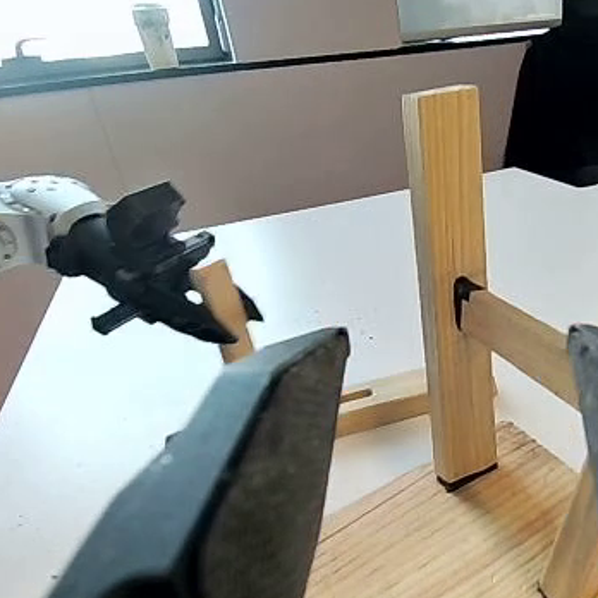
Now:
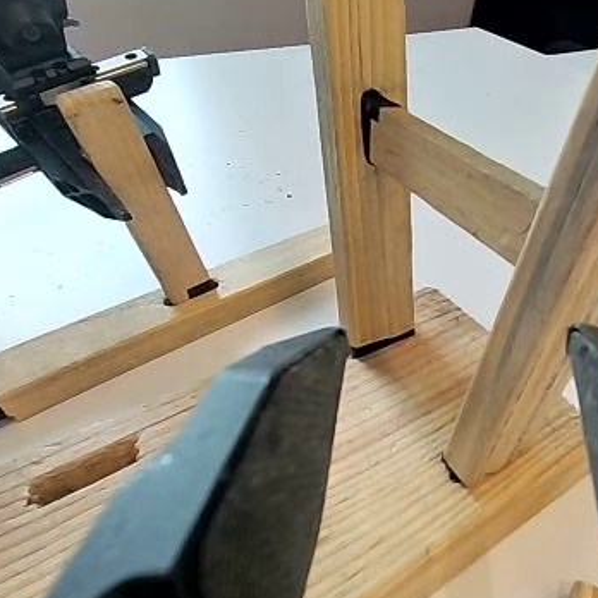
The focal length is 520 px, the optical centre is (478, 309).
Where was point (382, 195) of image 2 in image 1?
[469, 354]
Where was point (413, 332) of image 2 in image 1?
[496, 465]
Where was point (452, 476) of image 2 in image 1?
out of view
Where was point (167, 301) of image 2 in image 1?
hidden
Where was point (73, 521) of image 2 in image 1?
out of view
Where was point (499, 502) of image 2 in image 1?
out of view
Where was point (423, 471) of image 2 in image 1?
out of view
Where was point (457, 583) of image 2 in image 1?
out of view
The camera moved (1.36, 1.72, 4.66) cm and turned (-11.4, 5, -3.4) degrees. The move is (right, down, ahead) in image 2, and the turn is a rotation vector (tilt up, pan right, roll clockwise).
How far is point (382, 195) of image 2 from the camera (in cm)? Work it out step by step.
Same point in image 1: (469, 354)
Lens distortion: small
With the camera's turn undone = (469, 354) rotated by (11.4, -5, 3.4) degrees = (424, 248)
Disparity in y = 248 - 195 = 53 px
Pixels from centre = 248 - 309 = -61 px
Depth = (focal length * move down - pixels from centre * move ahead) / disparity = (520 * 1.72 - (-61) * 4.66) / 53 = (894.4 - (-284.26)) / 53 = 1178.66 / 53 = 22.2 cm
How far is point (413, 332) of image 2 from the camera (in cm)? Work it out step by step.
Same point in image 1: (496, 465)
Lens distortion: small
With the camera's turn undone = (496, 465) rotated by (11.4, -5, 3.4) degrees = (445, 357)
Disparity in x = 445 - 413 = 32 px
Pixels from centre = 445 - 478 = -33 px
Depth = (focal length * move right - pixels from centre * move ahead) / disparity = (520 * 1.36 - (-33) * 4.66) / 32 = (707.2 - (-153.78)) / 32 = 860.98 / 32 = 26.9 cm
